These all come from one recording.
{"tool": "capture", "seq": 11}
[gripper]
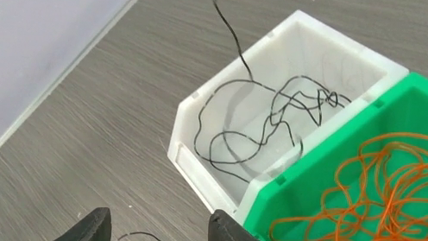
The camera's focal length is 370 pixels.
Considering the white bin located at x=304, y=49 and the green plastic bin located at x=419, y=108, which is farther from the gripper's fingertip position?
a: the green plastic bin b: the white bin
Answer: b
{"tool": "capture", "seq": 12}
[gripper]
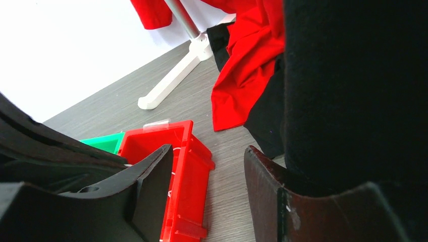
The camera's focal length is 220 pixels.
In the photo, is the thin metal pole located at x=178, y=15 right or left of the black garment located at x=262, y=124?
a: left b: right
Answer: a
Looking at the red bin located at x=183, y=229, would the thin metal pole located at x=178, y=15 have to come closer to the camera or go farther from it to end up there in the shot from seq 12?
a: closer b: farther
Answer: a
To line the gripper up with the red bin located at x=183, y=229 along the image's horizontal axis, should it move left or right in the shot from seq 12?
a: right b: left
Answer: b
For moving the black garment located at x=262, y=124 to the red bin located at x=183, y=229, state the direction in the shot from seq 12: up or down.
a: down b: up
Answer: a
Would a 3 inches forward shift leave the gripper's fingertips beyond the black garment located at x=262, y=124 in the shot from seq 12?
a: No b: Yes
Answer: a
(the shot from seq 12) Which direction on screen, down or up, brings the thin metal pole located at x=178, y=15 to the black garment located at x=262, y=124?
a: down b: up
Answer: a
